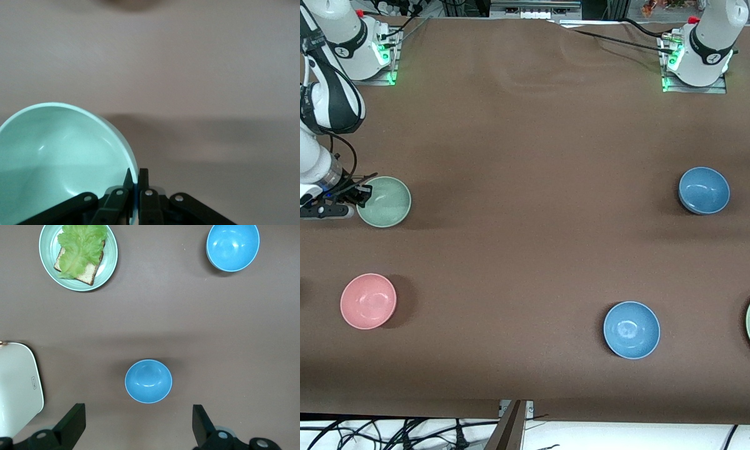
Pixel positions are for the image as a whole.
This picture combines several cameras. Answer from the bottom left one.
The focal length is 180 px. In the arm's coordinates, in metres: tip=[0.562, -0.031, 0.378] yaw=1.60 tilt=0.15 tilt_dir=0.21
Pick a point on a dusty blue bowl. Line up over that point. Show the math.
Dusty blue bowl: at (148, 381)
Going straight down, the gripper lands at: (144, 330)
Error right in the picture ≈ 0.007 m
Error up in the picture ≈ -0.156 m
Picture right, in the arm's axes = (cos(yaw), sin(yaw)) = (cos(1.60), sin(1.60)) = (-0.029, 1.000)
Picture up, in the arm's axes = (-sin(yaw), cos(yaw)) = (-1.000, -0.029)
Move = error right × picture right + error up × picture up = 0.007 × (-0.029, 1.000) + (-0.156) × (-1.000, -0.029) = (0.156, 0.012) m
Target = tip + move = (0.562, -0.031) + (0.156, 0.012) = (0.718, -0.019) m
Length of the move = √(0.156² + 0.012²) = 0.156 m
Lined up before moving (within 0.02 m)? 0.156 ≥ 0.02, so no
